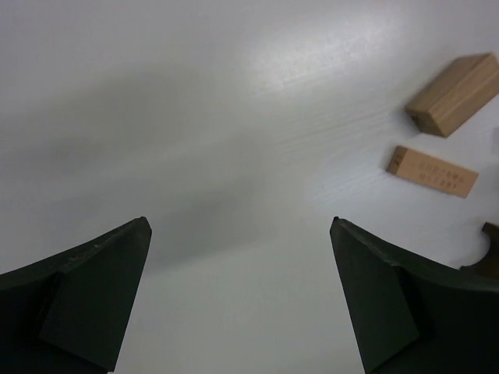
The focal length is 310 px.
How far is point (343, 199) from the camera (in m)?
0.27
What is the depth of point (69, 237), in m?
0.25
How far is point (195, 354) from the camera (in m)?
0.30
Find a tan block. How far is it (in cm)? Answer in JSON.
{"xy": [419, 167], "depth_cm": 25.3}
